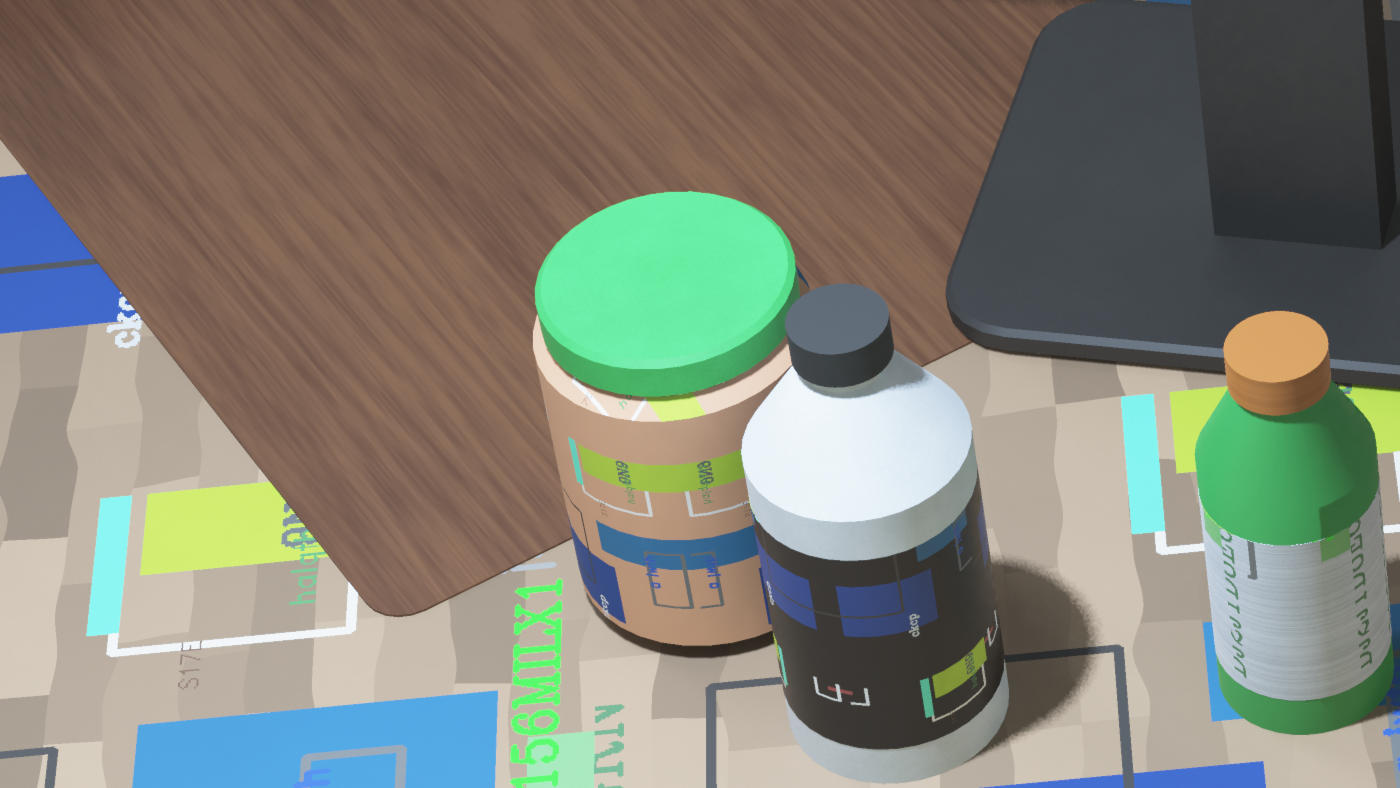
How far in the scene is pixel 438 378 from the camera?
76.31 inches

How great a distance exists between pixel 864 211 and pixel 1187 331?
0.440 feet

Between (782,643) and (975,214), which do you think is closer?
(782,643)

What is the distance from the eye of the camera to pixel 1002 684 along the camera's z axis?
1787 millimetres

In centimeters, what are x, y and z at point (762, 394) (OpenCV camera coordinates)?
(1.9, 0.0, 176.4)

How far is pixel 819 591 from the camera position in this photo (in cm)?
172.9

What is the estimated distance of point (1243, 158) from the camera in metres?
1.897

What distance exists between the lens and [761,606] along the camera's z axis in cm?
181.6

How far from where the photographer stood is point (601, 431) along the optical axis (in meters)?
1.771

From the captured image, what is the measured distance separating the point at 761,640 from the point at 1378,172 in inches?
9.94

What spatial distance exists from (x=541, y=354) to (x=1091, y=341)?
20.5 centimetres

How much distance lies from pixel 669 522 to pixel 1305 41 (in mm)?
257

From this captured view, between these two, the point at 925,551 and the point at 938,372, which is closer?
the point at 925,551

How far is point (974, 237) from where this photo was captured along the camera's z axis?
6.360 ft

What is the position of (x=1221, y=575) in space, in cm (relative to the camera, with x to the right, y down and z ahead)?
(15.3, 5.3, 174.3)

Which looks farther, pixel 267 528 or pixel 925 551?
pixel 267 528

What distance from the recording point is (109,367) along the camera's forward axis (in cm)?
196.5

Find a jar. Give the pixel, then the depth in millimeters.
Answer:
(665, 404), 1759 millimeters
